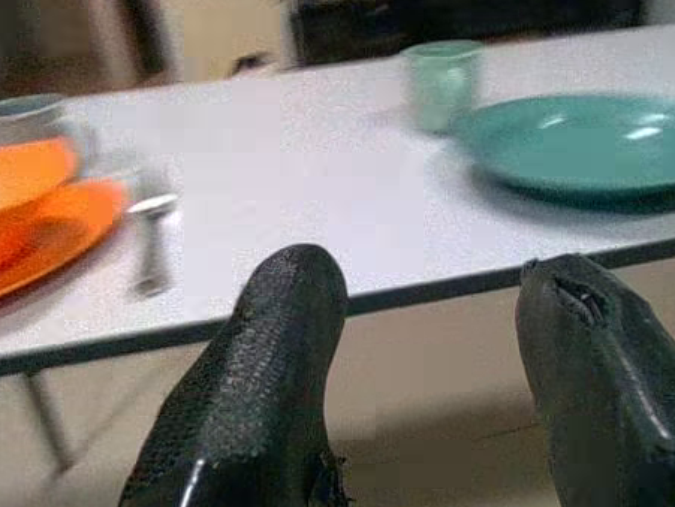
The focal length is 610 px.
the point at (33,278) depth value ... 38.8 cm
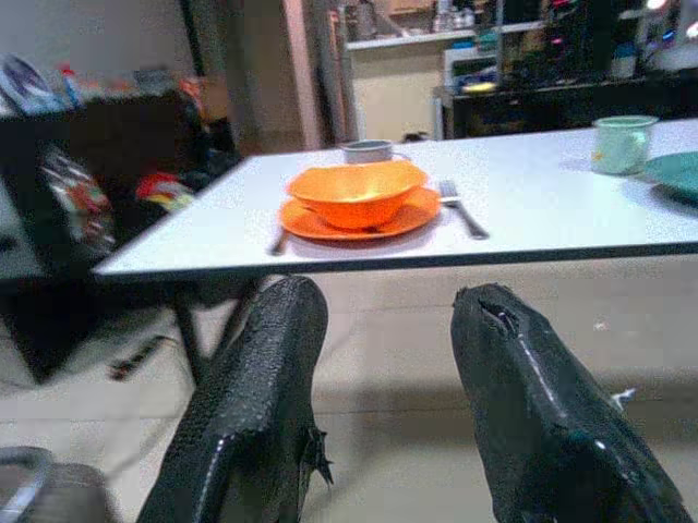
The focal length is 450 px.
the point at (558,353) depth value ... 6.8 cm
